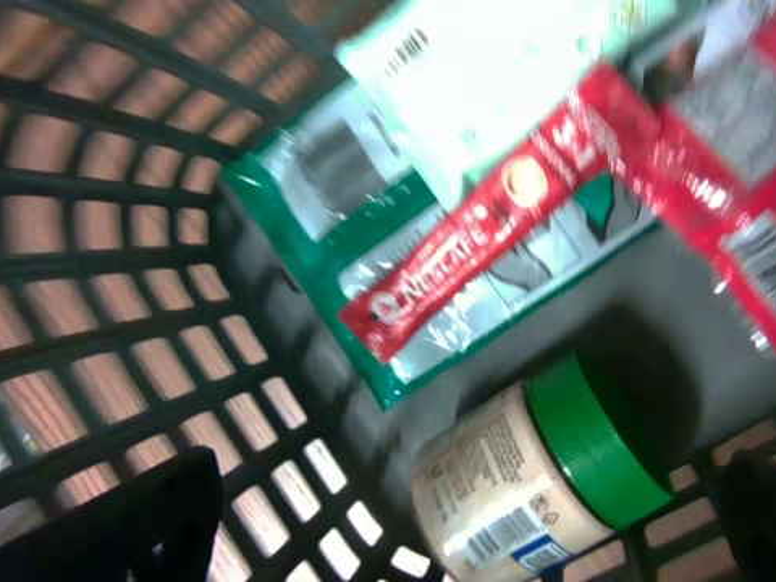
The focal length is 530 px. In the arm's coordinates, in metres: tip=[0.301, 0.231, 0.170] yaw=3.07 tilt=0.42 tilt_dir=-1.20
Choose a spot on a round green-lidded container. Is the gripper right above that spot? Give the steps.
Round green-lidded container: pixel (532, 479)
Spot straight below the gripper: (525, 342)
Error right in the picture ≈ 0.008 m
Error up in the picture ≈ -0.037 m
Picture right, in the arm's axes = (cos(yaw), sin(yaw)) = (cos(3.07), sin(3.07)) = (-0.997, 0.072)
Picture up, in the arm's axes = (-sin(yaw), cos(yaw)) = (-0.072, -0.997)
Move = error right × picture right + error up × picture up = 0.008 × (-0.997, 0.072) + (-0.037) × (-0.072, -0.997) = (-0.005, 0.037) m
Target = tip + move = (0.301, 0.231) + (-0.005, 0.037) = (0.296, 0.268) m
Distance to move = √((-0.005)² + 0.037²) = 0.037 m
Lined up (within 0.02 m)? 0.037 ≥ 0.02, so no
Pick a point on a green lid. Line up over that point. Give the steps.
Green lid: pixel (571, 398)
Spot straight below the gripper: (525, 342)
Error right in the picture ≈ 0.020 m
Error up in the picture ≈ -0.010 m
Picture right, in the arm's axes = (cos(yaw), sin(yaw)) = (cos(3.07), sin(3.07)) = (-0.997, 0.072)
Picture up, in the arm's axes = (-sin(yaw), cos(yaw)) = (-0.072, -0.997)
Move = error right × picture right + error up × picture up = 0.020 × (-0.997, 0.072) + (-0.010) × (-0.072, -0.997) = (-0.019, 0.011) m
Target = tip + move = (0.301, 0.231) + (-0.019, 0.011) = (0.282, 0.242) m
Distance to move = √((-0.019)² + 0.011²) = 0.022 m
Lined up to begin with (within 0.02 m)? 0.022 ≥ 0.02, so no
